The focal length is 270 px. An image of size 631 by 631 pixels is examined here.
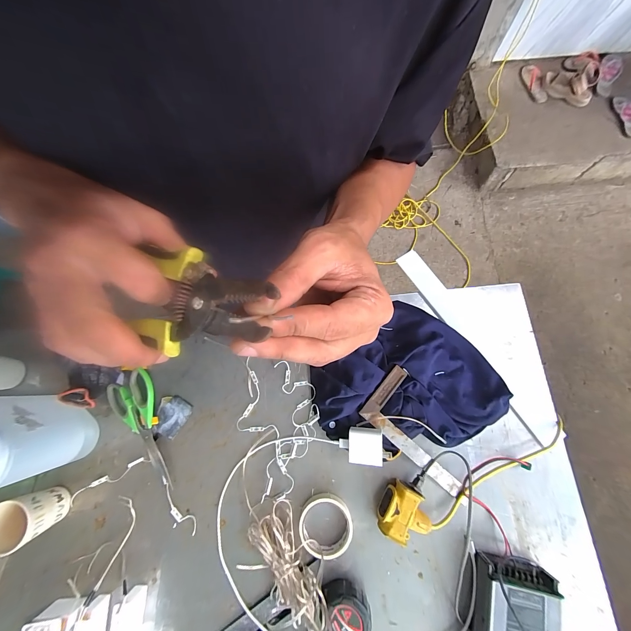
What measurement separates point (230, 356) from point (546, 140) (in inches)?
79.67

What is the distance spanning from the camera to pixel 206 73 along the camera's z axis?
0.159 metres

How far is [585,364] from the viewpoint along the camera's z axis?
128.9 cm

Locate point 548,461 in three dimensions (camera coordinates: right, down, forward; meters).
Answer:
(0.430, 0.270, 0.507)

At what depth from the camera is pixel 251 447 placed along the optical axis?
515 millimetres

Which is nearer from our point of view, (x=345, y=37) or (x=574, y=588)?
(x=345, y=37)

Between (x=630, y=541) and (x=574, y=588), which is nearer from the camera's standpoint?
(x=574, y=588)

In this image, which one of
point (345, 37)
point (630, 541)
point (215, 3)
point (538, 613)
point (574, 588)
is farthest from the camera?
point (630, 541)

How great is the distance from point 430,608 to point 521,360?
465mm

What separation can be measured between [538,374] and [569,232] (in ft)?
4.885

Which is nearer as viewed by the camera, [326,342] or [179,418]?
[326,342]

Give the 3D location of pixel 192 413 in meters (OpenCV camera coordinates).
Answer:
(-0.238, 0.189, 0.531)

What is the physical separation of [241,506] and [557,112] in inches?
91.25

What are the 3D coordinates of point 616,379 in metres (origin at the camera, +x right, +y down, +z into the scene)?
(1.398, 0.296, 1.277)

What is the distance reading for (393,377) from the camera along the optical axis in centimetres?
50.5

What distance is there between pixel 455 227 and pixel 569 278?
24.61 inches

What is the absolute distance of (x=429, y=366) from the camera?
19.74 inches

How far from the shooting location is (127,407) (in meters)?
0.516

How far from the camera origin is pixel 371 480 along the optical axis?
512 millimetres

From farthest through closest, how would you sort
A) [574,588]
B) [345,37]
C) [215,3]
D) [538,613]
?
1. [574,588]
2. [538,613]
3. [345,37]
4. [215,3]

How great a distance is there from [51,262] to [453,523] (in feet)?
2.157

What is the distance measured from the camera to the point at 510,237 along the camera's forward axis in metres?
1.486

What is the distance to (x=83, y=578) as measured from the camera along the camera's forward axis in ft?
1.564
